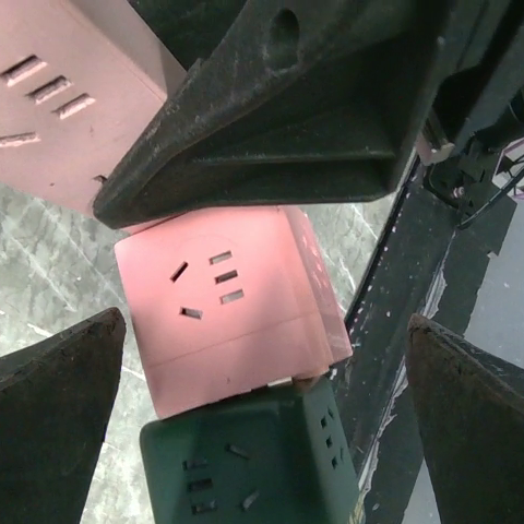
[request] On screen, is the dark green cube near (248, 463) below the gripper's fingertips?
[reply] Yes.
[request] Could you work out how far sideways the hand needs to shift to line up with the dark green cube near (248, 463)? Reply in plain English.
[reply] The side-to-side move that centers the gripper on the dark green cube near (248, 463) is 4mm left.
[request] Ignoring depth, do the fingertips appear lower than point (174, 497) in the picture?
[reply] No.
